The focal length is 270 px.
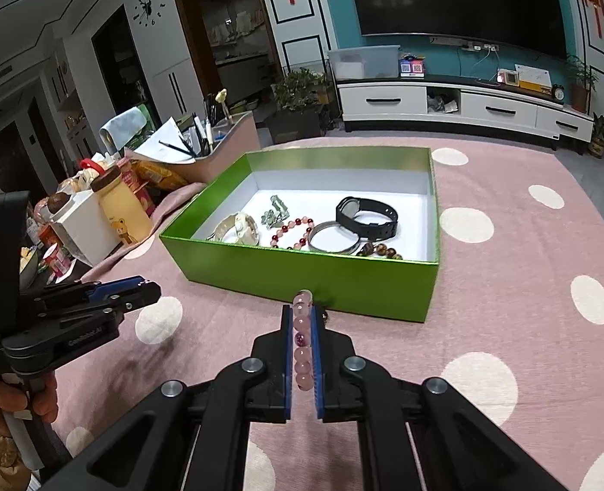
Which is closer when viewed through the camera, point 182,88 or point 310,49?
point 310,49

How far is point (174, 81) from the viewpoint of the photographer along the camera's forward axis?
222.8 centimetres

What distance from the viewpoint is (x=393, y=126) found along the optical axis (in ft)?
5.471

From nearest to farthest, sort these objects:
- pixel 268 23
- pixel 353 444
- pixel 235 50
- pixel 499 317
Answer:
1. pixel 353 444
2. pixel 499 317
3. pixel 268 23
4. pixel 235 50

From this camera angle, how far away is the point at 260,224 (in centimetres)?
36.6

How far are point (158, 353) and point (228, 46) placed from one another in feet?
14.510

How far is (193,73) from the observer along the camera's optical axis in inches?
83.23

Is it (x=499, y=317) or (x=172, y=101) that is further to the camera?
(x=172, y=101)

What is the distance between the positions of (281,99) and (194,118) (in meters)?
1.614

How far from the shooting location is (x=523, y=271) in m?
0.209

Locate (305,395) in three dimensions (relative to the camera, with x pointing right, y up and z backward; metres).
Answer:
(0.002, -0.117, -0.184)

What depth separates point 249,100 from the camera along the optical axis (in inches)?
125.66

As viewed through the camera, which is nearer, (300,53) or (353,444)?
(353,444)

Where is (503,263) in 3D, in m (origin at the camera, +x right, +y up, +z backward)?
(0.216, -0.020, -0.225)

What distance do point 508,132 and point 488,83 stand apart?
1.222ft

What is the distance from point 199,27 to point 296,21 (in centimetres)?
117.5

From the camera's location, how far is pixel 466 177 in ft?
1.160

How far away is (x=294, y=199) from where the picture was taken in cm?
39.3

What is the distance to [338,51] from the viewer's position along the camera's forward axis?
1413 millimetres

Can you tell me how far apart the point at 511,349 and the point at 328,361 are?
0.195 metres

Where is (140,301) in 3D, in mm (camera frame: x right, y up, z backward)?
(-130, -45, -182)

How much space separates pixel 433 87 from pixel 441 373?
1898 millimetres

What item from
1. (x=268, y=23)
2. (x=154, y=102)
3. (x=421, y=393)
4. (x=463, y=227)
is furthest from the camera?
(x=154, y=102)
